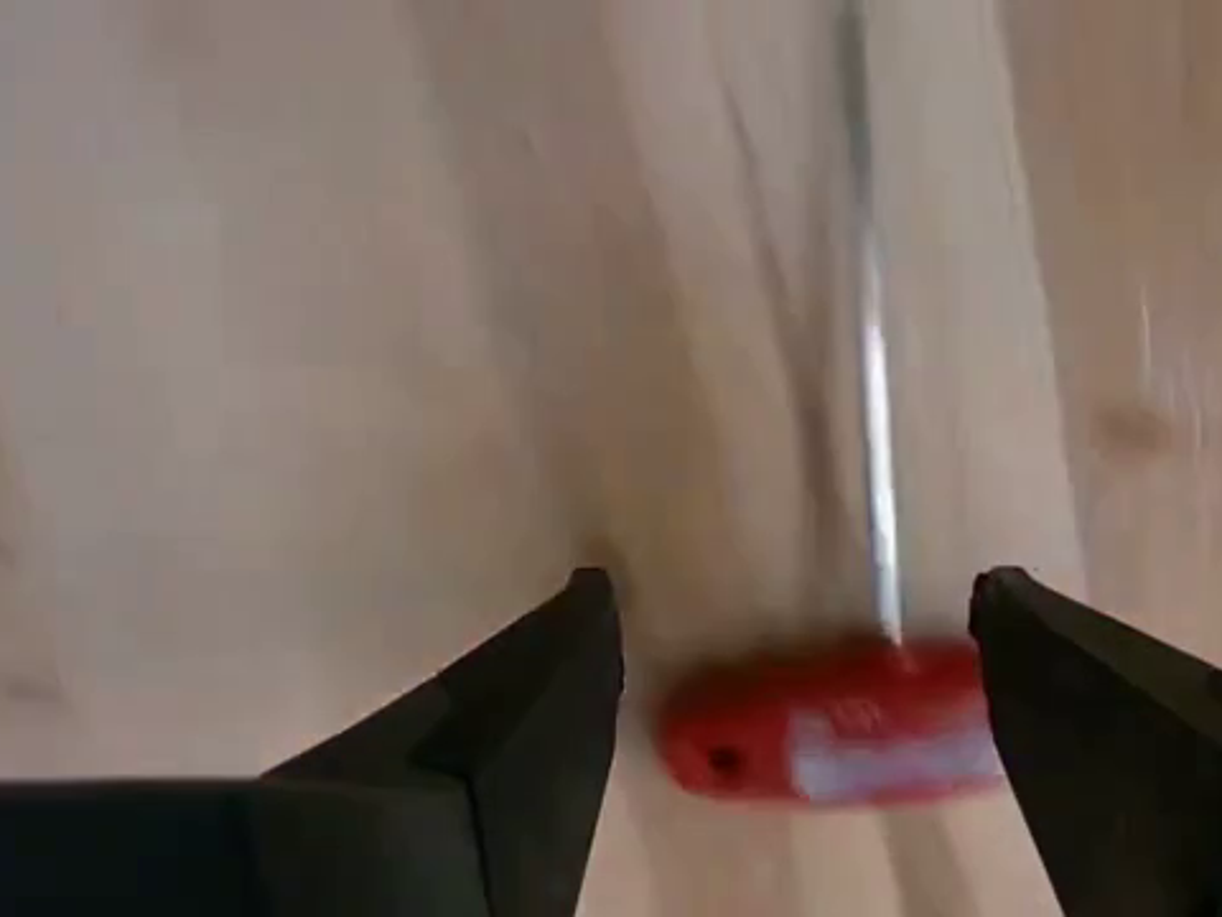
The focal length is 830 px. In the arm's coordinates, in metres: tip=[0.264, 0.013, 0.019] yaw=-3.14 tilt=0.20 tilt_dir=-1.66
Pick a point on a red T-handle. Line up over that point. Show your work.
Red T-handle: at (841, 727)
Going straight down, the gripper lands at: (783, 542)
Error right in the picture ≈ 0.008 m
Error up in the picture ≈ -0.026 m
Picture right, in the arm's axes = (cos(yaw), sin(yaw)) = (cos(-3.14), sin(-3.14)) = (-1.000, -0.002)
Picture up, in the arm's axes = (-sin(yaw), cos(yaw)) = (0.002, -1.000)
Move = error right · picture right + error up · picture up = 0.008 · (-1.000, -0.002) + (-0.026) · (0.002, -1.000) = (-0.008, 0.026) m
New position = tip + move = (0.264, 0.013) + (-0.008, 0.026) = (0.256, 0.039) m
Distance to move = √((-0.008)² + 0.026²) = 0.027 m
Already lined up (within 0.02 m)? 0.027 ≥ 0.02, so no
